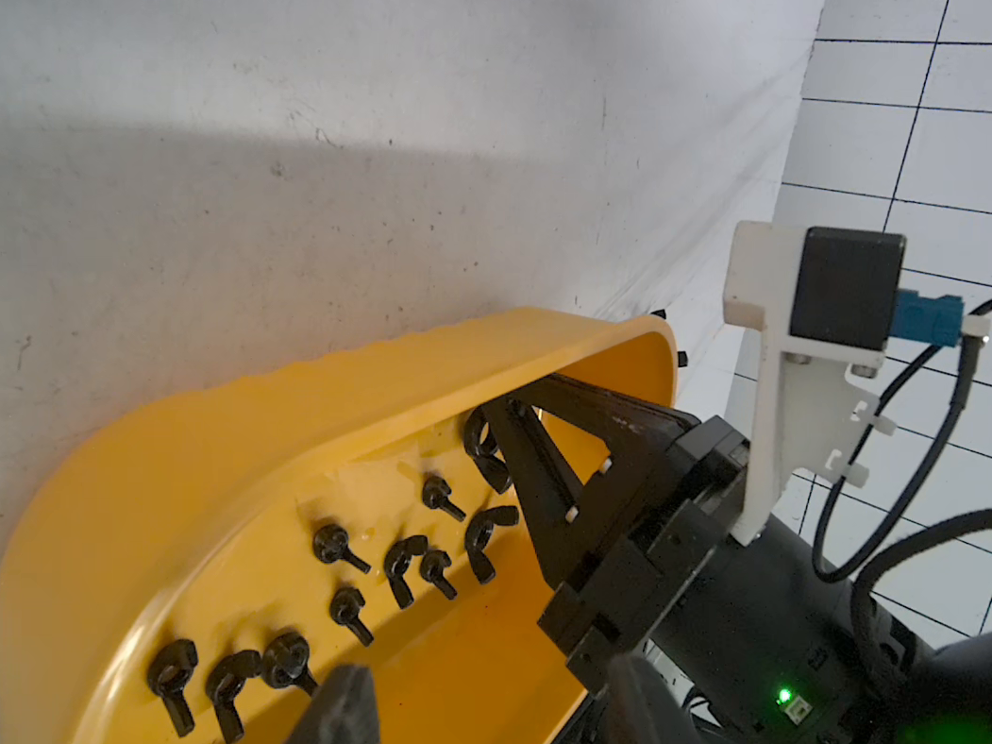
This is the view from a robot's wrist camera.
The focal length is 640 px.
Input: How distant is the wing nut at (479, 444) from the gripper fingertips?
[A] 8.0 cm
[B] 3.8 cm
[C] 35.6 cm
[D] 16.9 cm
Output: D
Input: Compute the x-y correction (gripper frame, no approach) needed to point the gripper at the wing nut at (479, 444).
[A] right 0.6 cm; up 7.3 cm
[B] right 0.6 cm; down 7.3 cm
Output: B
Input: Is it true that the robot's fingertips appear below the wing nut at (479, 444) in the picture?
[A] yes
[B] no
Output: A
